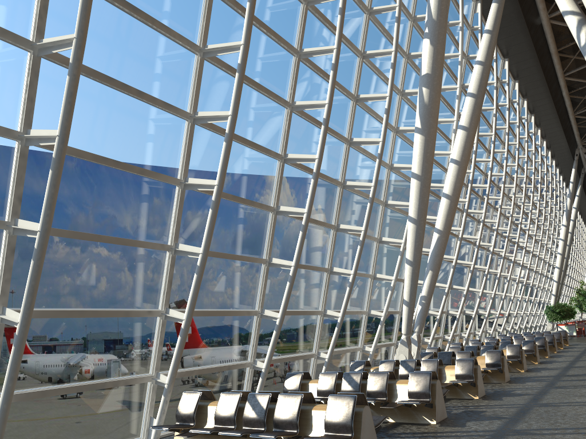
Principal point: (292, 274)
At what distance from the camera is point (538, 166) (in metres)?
35.8

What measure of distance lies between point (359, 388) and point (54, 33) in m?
7.46

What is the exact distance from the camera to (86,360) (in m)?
7.52

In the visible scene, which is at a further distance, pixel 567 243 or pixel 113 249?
pixel 567 243

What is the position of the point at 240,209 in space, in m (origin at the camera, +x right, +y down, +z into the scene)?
(-1.03, -1.28, 9.94)

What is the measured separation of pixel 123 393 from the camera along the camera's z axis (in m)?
8.20

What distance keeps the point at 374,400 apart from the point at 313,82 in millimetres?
7128

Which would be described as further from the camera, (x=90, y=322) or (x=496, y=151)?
(x=496, y=151)

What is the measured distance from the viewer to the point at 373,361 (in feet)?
53.7

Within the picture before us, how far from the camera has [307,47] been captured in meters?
11.0

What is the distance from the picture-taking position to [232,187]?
9.64m

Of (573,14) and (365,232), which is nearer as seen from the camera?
(365,232)

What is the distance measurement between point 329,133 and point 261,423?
7687 mm

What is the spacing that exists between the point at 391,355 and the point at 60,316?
41.7 feet

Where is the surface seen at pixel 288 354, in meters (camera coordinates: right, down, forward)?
(-0.10, 1.94, 12.12)

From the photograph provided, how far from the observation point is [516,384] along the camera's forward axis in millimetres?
13232

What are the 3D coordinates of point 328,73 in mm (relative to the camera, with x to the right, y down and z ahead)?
(826, -4717, 11841)

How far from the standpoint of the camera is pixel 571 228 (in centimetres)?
4321

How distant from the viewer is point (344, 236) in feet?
44.7

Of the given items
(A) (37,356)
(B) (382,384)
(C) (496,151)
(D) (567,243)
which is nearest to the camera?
(A) (37,356)

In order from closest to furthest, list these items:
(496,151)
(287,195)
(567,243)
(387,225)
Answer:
(287,195) < (387,225) < (496,151) < (567,243)

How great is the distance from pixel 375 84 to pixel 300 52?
3.94 meters

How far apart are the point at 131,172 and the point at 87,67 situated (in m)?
1.57
